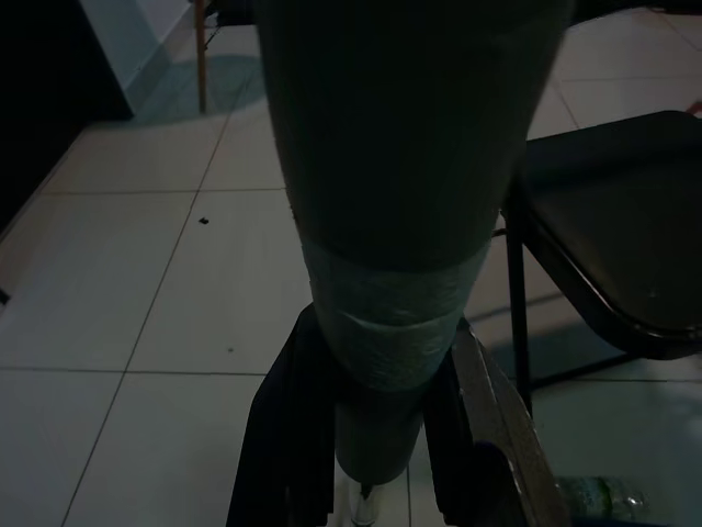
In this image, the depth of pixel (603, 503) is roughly 67.1 centimeters.
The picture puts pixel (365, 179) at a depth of 5.0 centimeters.
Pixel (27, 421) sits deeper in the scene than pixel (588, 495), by 13.7 centimeters.
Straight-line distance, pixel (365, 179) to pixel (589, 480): 82.4 centimeters.
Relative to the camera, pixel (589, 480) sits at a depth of 69.7 centimeters.
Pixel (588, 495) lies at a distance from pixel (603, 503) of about 2.2 centimeters.
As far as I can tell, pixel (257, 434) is 6.6 centimeters from the camera.
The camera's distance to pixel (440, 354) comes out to 6.9 centimeters.
